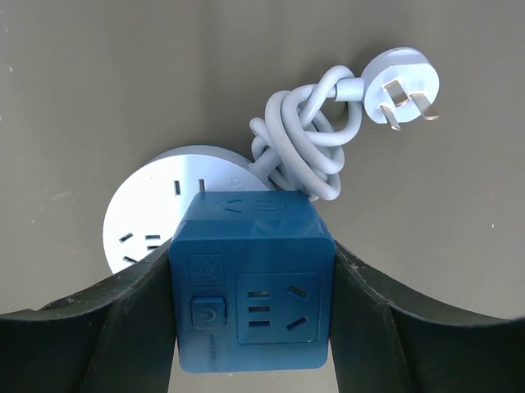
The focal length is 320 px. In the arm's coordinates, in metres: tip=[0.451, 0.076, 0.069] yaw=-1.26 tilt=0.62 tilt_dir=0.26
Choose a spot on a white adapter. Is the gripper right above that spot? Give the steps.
White adapter: at (298, 153)
Where the gripper would land: (254, 242)
Offset right in the picture: about 0.021 m
Offset up in the picture: about 0.039 m
Picture right, in the arm's axes = (cos(yaw), sin(yaw)) = (cos(-1.26), sin(-1.26)) = (0.306, -0.952)
Picture up, in the arm's axes = (-sin(yaw), cos(yaw)) = (0.952, 0.306)
Move = offset right * picture right + offset up * picture up = 0.021 * (0.306, -0.952) + 0.039 * (0.952, 0.306) = (0.044, -0.008) m
Goal = tip + move = (0.451, 0.076) + (0.044, -0.008) = (0.495, 0.068) m
Distance to move = sqrt(0.044^2 + (-0.008)^2) = 0.045 m
Lined up (within 0.02 m)? 0.045 >= 0.02, so no
